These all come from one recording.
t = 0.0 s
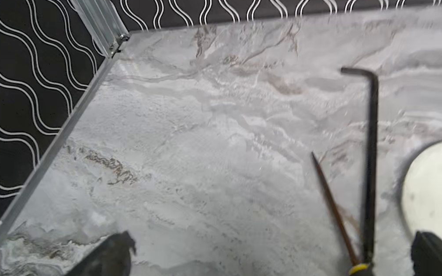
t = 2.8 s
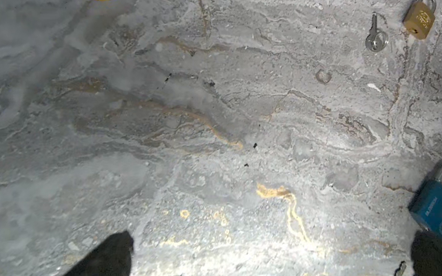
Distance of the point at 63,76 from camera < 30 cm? yep
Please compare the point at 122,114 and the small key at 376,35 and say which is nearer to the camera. the point at 122,114
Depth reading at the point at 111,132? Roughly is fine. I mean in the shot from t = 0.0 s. 35 cm
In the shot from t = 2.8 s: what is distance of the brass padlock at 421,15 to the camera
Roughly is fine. 22 cm
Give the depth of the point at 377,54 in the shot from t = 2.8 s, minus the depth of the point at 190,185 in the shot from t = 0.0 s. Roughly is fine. -6 cm
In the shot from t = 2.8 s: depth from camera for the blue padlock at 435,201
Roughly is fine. 23 cm
